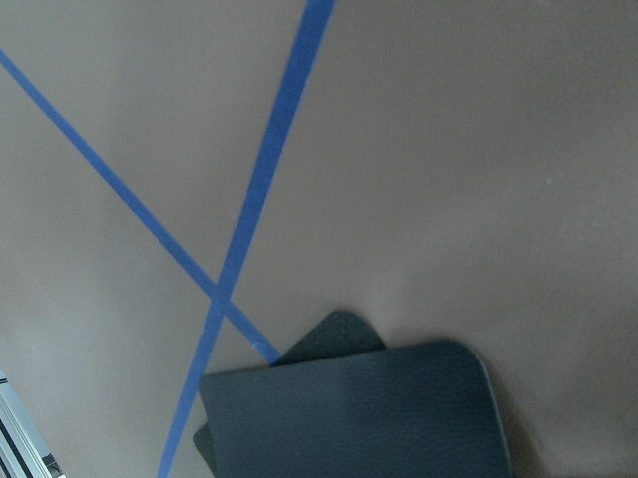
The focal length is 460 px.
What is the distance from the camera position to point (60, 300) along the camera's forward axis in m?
0.37

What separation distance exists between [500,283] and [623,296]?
0.03 metres

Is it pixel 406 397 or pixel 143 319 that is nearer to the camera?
pixel 406 397

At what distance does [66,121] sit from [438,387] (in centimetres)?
26.8

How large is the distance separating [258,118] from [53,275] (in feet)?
0.92

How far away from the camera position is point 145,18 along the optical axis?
205 millimetres

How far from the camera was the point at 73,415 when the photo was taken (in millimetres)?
431

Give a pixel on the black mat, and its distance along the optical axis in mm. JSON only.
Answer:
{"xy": [359, 407], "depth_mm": 176}

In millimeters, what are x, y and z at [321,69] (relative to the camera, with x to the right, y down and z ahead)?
(1, -56, 152)

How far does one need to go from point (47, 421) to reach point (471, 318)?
52.0 centimetres

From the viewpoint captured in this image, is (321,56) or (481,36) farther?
(321,56)

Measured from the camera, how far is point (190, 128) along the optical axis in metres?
0.21

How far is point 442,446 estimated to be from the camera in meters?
0.16

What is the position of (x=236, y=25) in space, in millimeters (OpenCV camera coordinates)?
(-31, -79, 171)

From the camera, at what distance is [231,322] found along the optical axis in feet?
0.74

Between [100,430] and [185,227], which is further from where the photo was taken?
[100,430]

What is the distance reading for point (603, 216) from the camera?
0.11m

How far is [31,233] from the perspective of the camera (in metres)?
0.38
